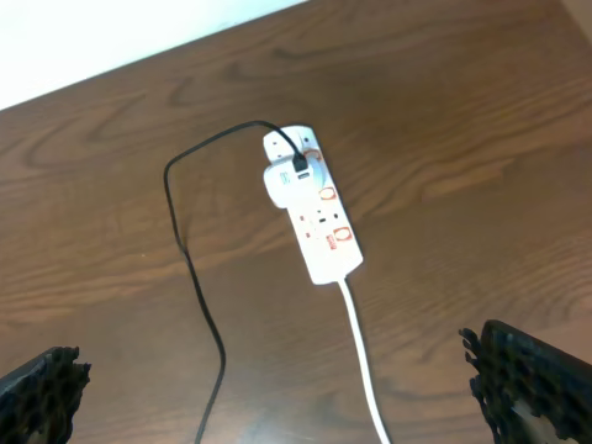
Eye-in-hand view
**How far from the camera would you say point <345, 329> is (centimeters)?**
I'd estimate 47.7 cm.

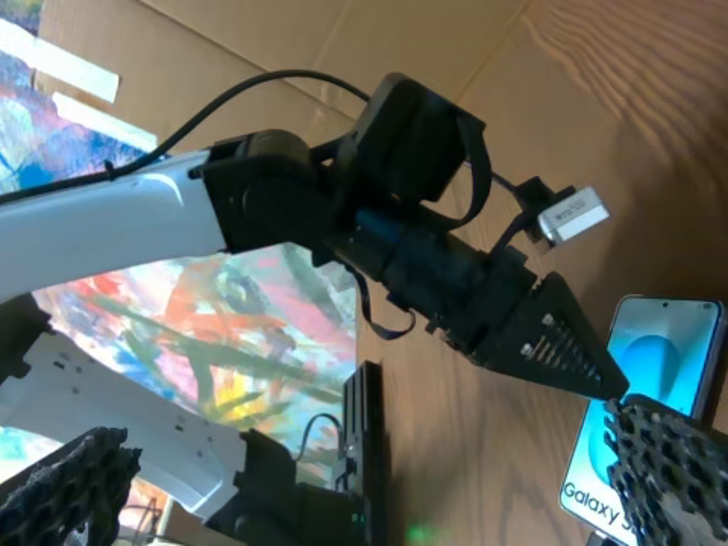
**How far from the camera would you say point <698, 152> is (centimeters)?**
I'd estimate 33.5 cm.

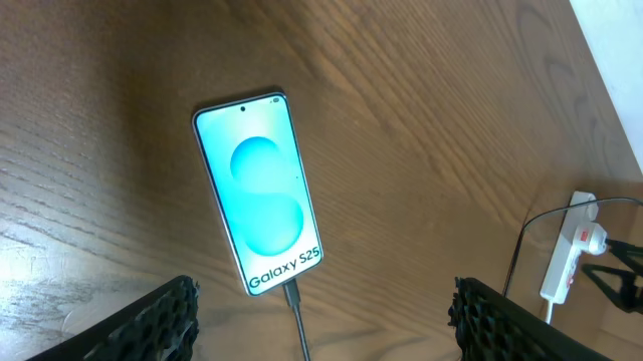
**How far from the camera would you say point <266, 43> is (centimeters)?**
I'd estimate 23.4 cm.

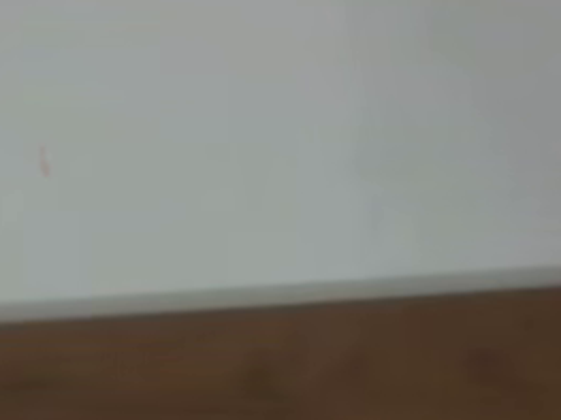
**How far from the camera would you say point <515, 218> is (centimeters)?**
I'd estimate 63.8 cm.

